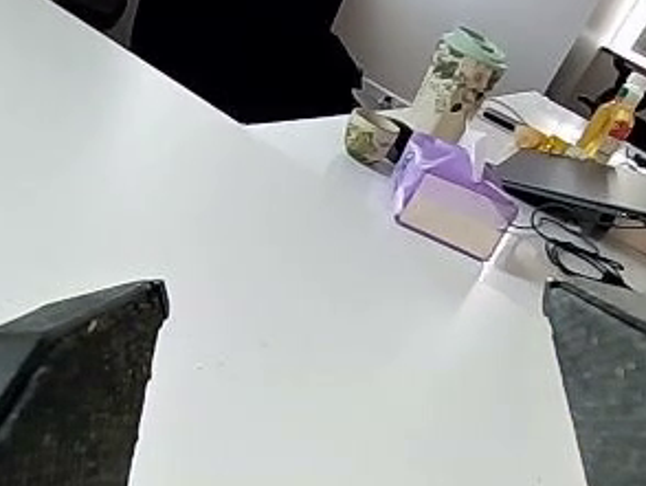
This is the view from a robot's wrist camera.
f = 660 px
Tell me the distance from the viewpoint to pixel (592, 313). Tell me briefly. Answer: That's 0.084 metres.
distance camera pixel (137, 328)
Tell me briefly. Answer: It's roughly 0.091 metres from the lens.
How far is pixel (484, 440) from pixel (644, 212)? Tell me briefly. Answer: Roughly 0.548 metres in a straight line.
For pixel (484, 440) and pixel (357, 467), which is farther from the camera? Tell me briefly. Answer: I think pixel (484, 440).
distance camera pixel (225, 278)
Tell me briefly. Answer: Around 0.382 metres.
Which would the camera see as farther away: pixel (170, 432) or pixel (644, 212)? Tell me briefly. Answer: Pixel (644, 212) sits farther back.
